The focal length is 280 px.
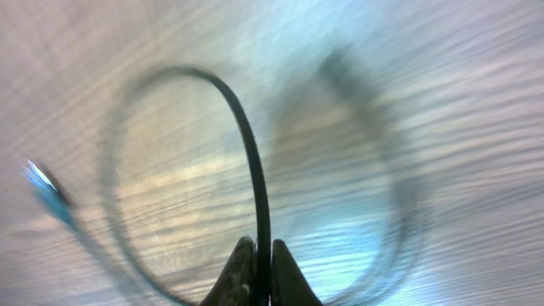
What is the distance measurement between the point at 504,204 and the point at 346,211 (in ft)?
0.28

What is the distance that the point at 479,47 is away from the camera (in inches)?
5.49

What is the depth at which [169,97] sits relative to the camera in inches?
6.89

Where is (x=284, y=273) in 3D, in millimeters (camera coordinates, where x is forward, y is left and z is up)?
(69, -4, -31)

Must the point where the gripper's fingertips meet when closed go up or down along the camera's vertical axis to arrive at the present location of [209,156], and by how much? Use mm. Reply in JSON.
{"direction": "up", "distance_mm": 32}

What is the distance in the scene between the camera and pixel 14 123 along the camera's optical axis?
0.659 ft

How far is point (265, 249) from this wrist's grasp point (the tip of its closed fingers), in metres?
0.01

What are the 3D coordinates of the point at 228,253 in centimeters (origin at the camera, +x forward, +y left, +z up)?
(19.2, 2.9, -7.1)

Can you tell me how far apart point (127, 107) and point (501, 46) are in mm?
218

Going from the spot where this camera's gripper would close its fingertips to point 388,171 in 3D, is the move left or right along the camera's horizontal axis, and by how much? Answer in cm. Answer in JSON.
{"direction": "right", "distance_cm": 7.0}

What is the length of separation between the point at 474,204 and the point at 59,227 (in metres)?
0.29

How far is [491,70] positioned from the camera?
0.462 feet

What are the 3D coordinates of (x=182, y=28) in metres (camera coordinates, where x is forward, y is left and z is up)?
(0.164, 0.052, 0.074)

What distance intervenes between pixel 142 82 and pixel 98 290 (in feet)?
0.57

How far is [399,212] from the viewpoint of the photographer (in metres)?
0.17

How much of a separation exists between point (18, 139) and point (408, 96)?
0.884 ft

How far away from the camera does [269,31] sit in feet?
0.51

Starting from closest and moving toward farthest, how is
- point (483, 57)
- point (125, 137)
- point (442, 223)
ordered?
point (483, 57), point (442, 223), point (125, 137)

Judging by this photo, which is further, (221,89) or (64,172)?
(64,172)

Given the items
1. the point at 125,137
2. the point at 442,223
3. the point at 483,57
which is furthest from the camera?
the point at 125,137

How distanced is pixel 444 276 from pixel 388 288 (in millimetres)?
34

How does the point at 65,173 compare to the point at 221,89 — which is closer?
the point at 221,89

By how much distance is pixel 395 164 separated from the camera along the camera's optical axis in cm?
15.9

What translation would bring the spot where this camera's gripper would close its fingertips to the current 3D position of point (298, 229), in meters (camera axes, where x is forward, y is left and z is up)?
(0.084, -0.019, -0.015)

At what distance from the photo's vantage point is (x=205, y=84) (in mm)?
169

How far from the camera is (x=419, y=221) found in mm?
164
